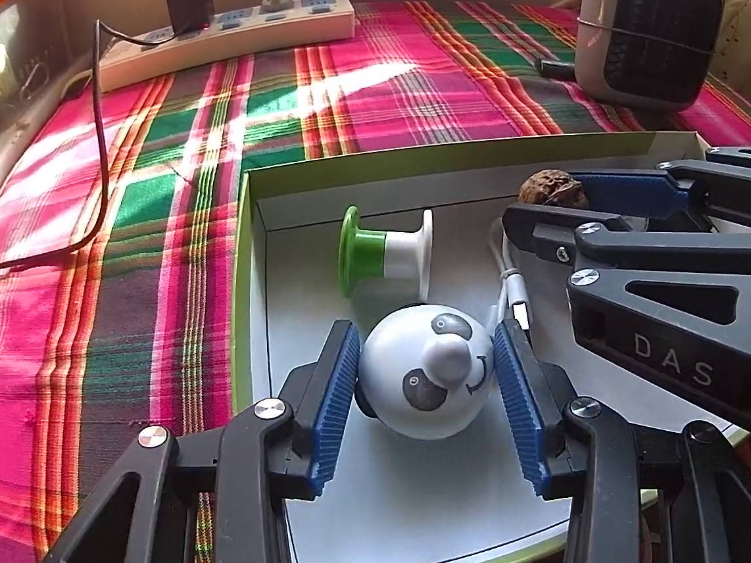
The span of the white panda toy at <426, 361> from edge to edge is 40 mm.
In this image, the depth of the white panda toy at <426, 361> is roughly 107 mm.
